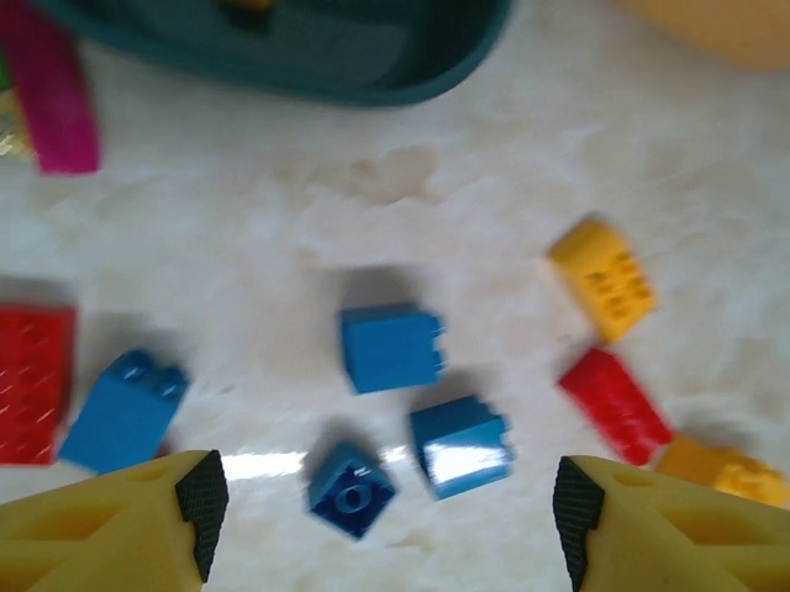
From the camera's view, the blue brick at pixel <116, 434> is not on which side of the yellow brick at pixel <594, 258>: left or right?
right

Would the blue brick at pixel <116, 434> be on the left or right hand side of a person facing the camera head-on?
right

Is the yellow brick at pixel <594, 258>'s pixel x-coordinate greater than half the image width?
yes

